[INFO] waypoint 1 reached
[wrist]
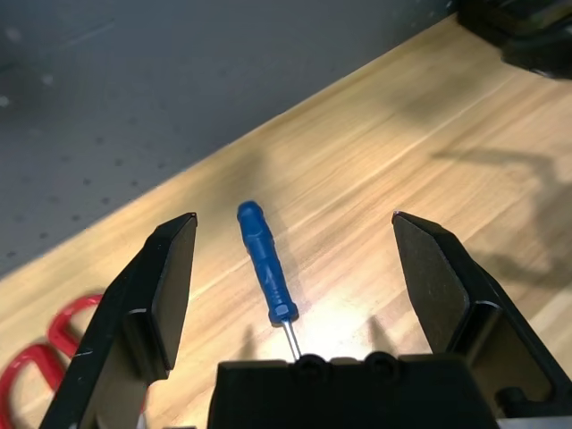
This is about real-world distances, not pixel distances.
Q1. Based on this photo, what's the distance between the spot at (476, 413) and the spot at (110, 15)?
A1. Around 8.4in, point to point.

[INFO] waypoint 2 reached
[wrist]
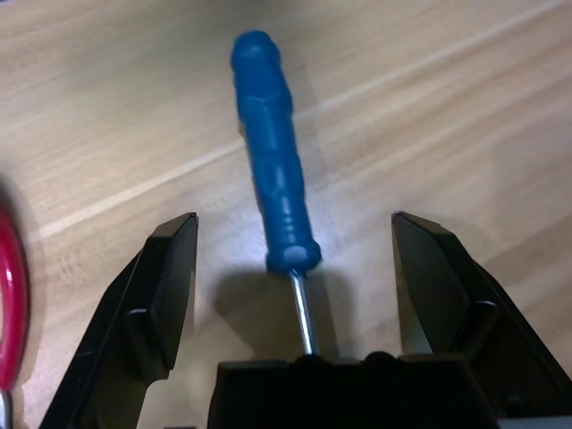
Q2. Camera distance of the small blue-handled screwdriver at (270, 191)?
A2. Roughly 4.8in from the viewpoint.

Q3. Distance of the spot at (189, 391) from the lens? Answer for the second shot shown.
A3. It's roughly 5.0in from the lens.

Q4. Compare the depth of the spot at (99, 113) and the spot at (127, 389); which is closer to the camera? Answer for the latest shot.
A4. the spot at (127, 389)

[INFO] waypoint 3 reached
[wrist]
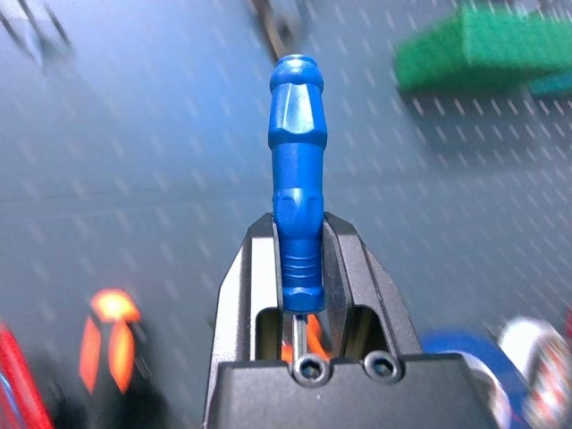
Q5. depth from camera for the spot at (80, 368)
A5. Approximately 8.3in.

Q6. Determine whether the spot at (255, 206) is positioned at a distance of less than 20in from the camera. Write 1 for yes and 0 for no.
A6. 1

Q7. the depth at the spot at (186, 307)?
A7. 9.0in.

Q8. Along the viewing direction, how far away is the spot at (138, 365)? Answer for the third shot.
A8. 8.4in, roughly.

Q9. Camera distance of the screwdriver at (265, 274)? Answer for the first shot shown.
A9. Somewhere near 9.0in.

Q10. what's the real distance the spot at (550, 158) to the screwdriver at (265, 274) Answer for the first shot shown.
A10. approx 9.7in

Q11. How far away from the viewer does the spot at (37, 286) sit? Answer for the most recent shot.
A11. Approximately 7.9in.

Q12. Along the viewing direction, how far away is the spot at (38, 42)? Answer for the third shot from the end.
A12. About 6.5in from the camera.

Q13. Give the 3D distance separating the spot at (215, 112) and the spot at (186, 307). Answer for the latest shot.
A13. Estimated: 5.0in.

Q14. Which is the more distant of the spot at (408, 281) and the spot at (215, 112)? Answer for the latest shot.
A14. The spot at (408, 281) is further.

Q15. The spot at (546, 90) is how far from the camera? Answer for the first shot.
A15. About 12.2in from the camera.

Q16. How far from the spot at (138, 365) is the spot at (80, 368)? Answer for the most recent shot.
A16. My estimate is 1.3in.

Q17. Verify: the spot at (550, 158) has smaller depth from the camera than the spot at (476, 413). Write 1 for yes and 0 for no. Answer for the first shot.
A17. 0

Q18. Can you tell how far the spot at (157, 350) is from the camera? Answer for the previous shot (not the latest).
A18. Depth: 3.4in.

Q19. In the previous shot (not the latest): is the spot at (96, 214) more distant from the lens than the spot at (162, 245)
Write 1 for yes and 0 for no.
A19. 1

